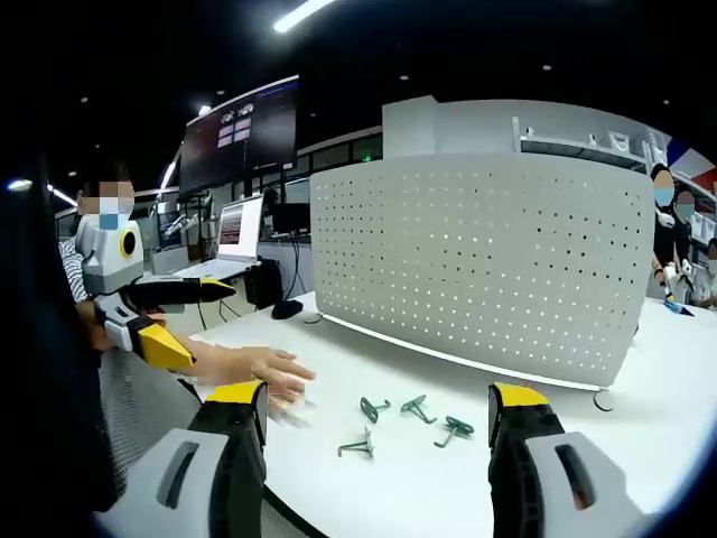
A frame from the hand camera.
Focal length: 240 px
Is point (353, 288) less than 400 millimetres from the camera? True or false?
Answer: False
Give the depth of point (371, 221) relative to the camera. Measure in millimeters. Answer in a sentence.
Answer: That's 461 millimetres.
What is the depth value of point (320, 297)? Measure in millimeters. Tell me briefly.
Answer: Close to 611 millimetres.
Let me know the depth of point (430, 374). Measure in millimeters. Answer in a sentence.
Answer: That's 380 millimetres.
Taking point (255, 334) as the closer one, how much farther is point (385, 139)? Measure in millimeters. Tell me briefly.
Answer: 2296 millimetres.
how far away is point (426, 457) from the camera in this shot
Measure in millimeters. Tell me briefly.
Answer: Roughly 215 millimetres.
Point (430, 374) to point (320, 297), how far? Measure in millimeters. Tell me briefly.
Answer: Approximately 350 millimetres.
